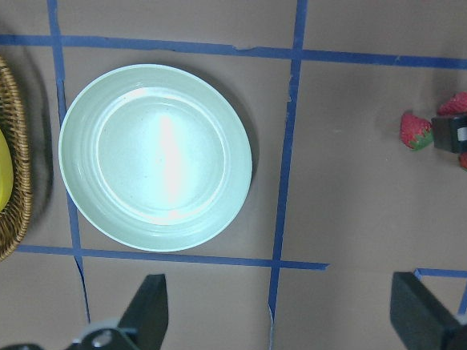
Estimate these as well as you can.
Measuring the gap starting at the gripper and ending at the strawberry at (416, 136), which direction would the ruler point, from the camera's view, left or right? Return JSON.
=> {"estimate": "right"}
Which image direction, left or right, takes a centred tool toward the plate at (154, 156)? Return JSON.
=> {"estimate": "left"}
